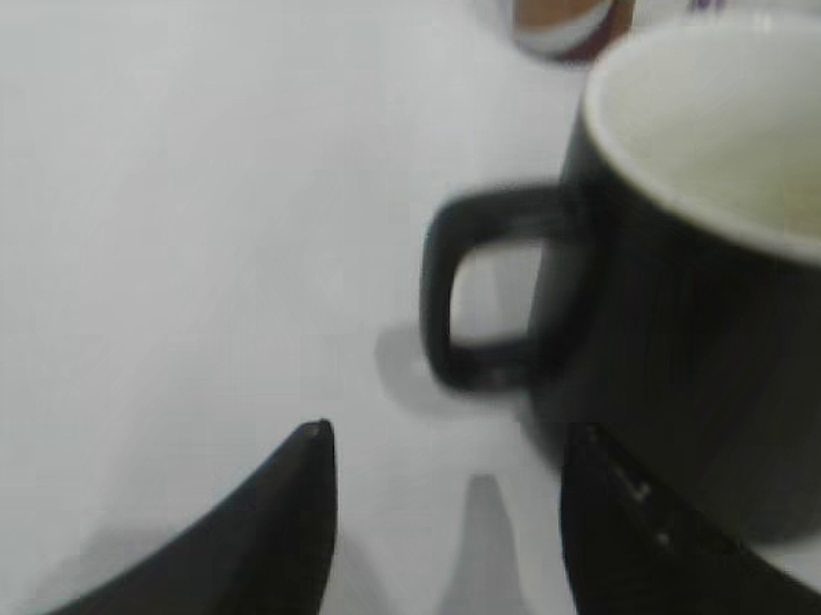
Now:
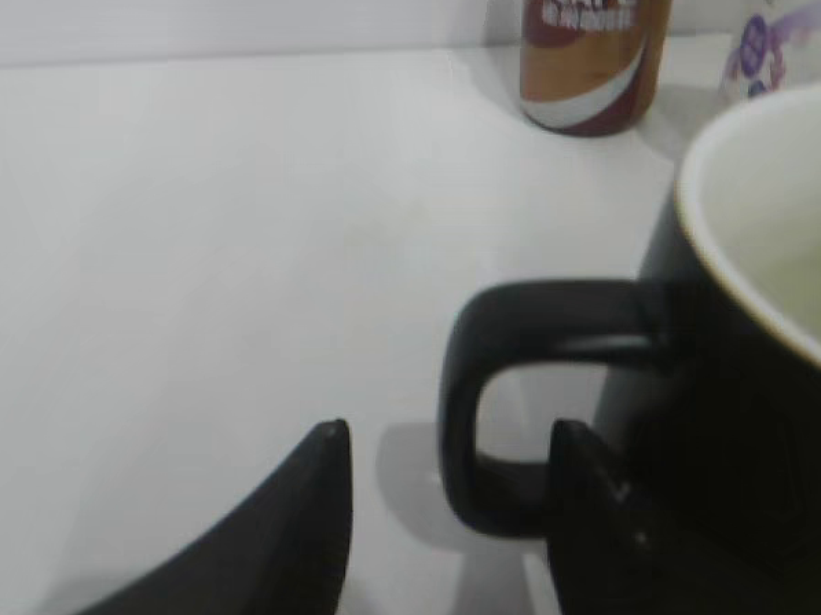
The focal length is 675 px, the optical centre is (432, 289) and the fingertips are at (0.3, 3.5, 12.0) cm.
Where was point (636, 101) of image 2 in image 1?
[611, 32]
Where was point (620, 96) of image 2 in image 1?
[599, 27]
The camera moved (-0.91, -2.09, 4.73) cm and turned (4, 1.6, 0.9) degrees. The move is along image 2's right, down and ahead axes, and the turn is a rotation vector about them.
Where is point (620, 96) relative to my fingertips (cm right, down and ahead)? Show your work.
In image 1: (599, 27)
Lens distortion: small
Without the rotation = (599, 27) rotated by (-4, -1.6, -0.9) degrees = (572, 79)
Disparity in x = 572 − 620 = -48 px
Pixels from centre = 572 − 432 = 140 px
Depth = (focal length × move right − pixels from centre × move ahead) / disparity = (675 × (-0.91) − 140 × 4.73) / (-48) = (-614.25 − 662.2) / (-48) = -1276.45 / (-48) = 26.6 cm
Right of the camera = (x − centre x) × depth / focal length = (620 − 432) × 26.6 / 675 = 7.4 cm
Down from the camera = (y − centre y) × depth / focal length = (96 − 289) × 26.6 / 675 = -7.6 cm
Offset = (right, down, depth) − fingertips = (7.4, -7.6, 26.6) − (0.3, 3.5, 12.0) = (7.1, -11.1, 14.6) cm
Between the fingers? no
